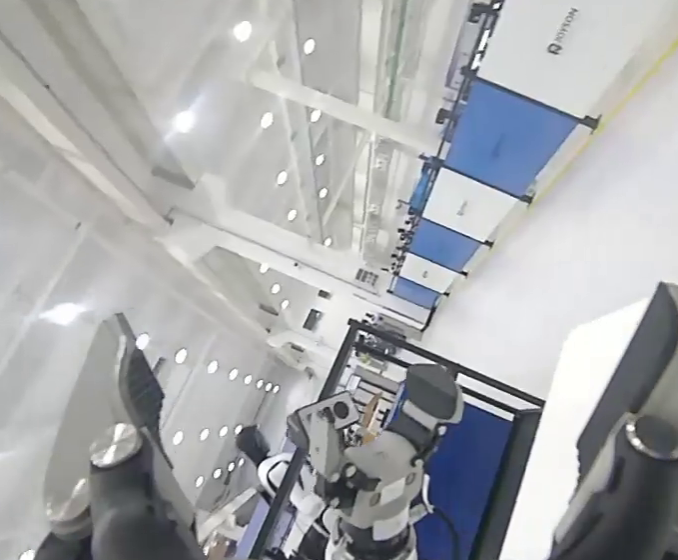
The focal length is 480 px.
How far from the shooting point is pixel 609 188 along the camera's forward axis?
2896 millimetres

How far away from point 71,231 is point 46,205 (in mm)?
377

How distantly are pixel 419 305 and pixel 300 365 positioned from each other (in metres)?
1.947

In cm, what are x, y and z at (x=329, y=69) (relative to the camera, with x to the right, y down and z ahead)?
(-6.1, -248.2, 562.6)

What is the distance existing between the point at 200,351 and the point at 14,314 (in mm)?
3034

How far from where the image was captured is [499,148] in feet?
14.344

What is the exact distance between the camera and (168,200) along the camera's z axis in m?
5.417

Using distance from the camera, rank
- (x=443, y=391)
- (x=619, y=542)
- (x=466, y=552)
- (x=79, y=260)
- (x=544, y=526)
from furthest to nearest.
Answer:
(x=79, y=260) → (x=466, y=552) → (x=544, y=526) → (x=443, y=391) → (x=619, y=542)

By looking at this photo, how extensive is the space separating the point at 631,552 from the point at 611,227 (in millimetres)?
3021

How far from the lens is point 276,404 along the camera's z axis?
690.3 cm

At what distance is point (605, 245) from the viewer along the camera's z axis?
8.607 feet

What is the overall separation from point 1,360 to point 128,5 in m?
3.126

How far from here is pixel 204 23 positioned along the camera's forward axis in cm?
428.9

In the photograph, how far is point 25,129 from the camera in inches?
150.34

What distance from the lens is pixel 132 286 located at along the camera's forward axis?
5.537 meters

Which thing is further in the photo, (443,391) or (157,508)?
(443,391)

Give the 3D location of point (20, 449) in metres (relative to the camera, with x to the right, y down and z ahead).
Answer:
(-3.059, 1.629, 4.615)

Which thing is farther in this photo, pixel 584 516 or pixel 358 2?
pixel 358 2

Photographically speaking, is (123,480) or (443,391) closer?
(123,480)

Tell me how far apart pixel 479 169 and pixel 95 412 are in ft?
16.178

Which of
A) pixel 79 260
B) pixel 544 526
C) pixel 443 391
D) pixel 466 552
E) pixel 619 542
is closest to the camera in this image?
pixel 619 542

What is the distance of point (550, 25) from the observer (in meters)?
3.196

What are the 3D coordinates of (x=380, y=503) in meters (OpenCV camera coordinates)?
(0.036, 0.172, 0.368)
